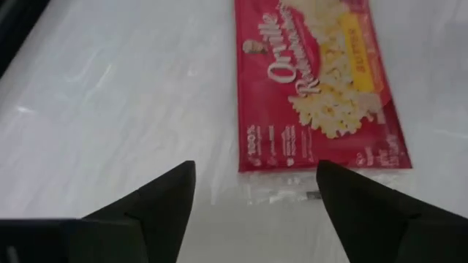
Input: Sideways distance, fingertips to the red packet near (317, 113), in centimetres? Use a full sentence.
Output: The left/right gap between the gripper fingers and the red packet near (317, 113) measures 3.8 cm right.
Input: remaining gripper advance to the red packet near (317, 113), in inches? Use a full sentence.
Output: The red packet near (317, 113) lies ahead of the gripper tips, along the gripper axis, by 1.5 in.
